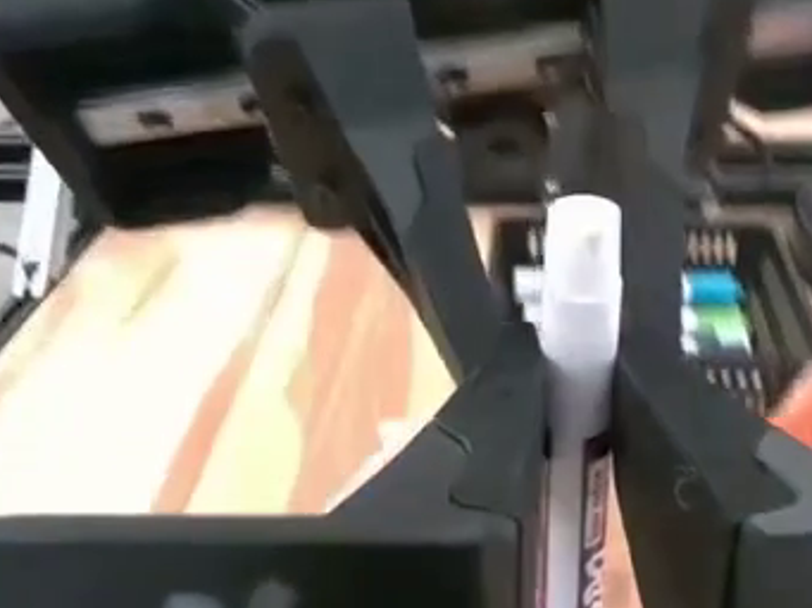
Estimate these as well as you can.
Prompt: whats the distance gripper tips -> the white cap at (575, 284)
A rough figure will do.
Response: 0.02 m.

